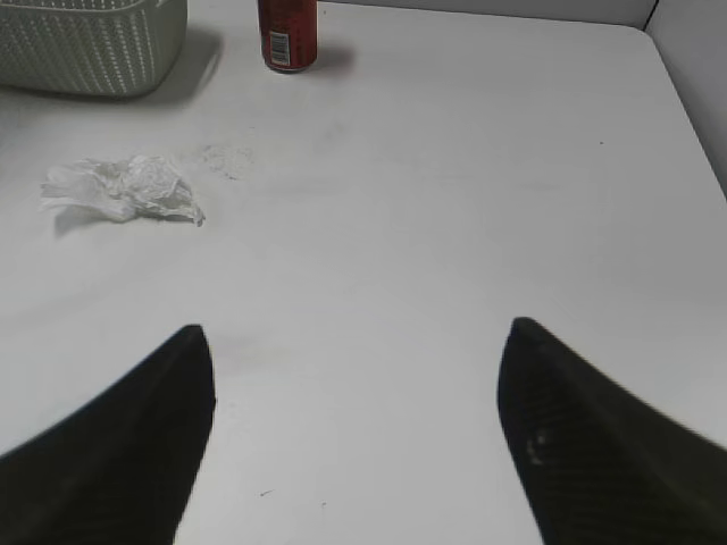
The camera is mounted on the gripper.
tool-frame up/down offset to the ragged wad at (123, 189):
5.9 cm down.
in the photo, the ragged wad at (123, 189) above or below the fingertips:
Above.
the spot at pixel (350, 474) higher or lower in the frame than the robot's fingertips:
Lower.
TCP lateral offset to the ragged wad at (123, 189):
17.3 cm left.
